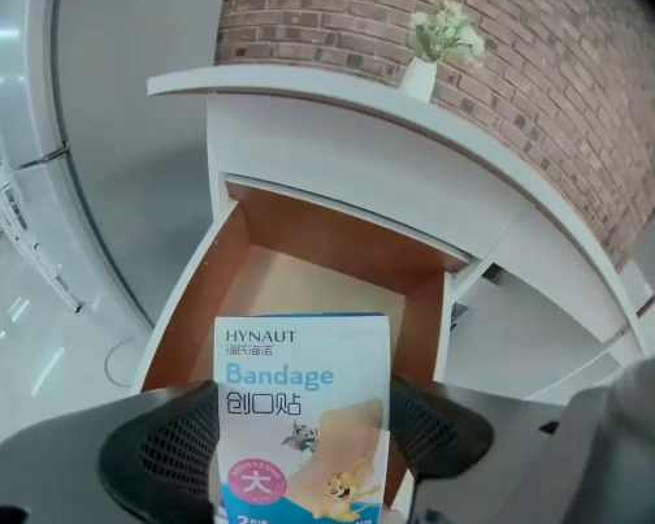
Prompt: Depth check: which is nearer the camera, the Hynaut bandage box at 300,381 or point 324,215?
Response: Pretty sure it's the Hynaut bandage box at 300,381.

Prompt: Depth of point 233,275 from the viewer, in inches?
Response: About 11.1 inches from the camera.

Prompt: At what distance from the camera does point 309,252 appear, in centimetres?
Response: Point 309,252 sits about 29.4 centimetres away.

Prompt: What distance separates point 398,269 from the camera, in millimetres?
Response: Roughly 262 millimetres from the viewpoint.

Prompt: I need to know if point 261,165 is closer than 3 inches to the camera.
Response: no

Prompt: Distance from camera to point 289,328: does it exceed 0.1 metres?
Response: no

